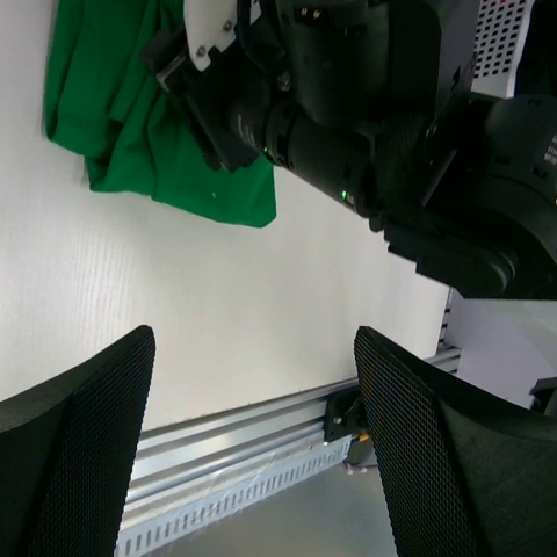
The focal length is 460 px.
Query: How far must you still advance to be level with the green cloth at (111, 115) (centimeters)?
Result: about 21.8 cm
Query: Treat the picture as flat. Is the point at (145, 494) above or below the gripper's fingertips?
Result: below
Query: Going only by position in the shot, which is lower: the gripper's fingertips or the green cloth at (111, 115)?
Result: the gripper's fingertips
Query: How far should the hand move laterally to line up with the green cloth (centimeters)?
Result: left by 10.3 cm
